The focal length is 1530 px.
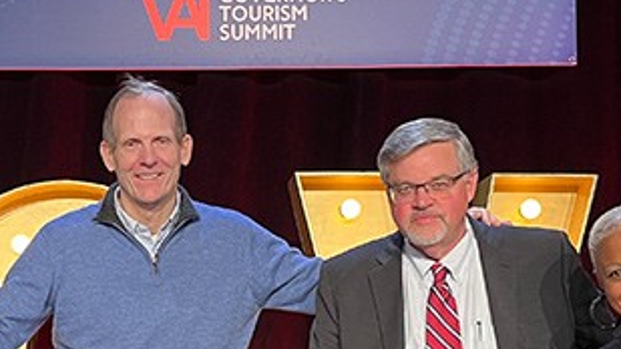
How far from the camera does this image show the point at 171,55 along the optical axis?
16.0ft

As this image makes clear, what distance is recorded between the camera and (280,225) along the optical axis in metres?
4.95

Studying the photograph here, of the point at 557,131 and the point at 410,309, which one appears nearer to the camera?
the point at 410,309

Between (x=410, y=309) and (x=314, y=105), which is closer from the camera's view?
(x=410, y=309)

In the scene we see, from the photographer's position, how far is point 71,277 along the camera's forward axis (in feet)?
11.6

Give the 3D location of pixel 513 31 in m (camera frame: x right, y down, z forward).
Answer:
(0.64, -0.45, 4.90)

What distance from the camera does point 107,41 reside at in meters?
4.87

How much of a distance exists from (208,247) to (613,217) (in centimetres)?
95

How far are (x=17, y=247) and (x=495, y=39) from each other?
5.49 ft

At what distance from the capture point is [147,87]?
356cm

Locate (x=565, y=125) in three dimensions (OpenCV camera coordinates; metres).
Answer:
(0.83, -0.16, 5.03)

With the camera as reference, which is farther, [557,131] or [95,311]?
[557,131]

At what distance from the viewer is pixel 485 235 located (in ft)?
10.4

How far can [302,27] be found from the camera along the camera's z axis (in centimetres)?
489

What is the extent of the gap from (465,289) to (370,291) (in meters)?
0.19

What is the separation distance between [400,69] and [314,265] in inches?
58.0

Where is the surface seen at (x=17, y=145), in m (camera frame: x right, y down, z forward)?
(-0.96, -0.10, 4.96)

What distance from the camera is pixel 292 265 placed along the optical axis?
3.62 meters

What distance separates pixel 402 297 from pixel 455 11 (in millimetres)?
1946

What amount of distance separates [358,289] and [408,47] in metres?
1.86

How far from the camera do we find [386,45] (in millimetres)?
4884
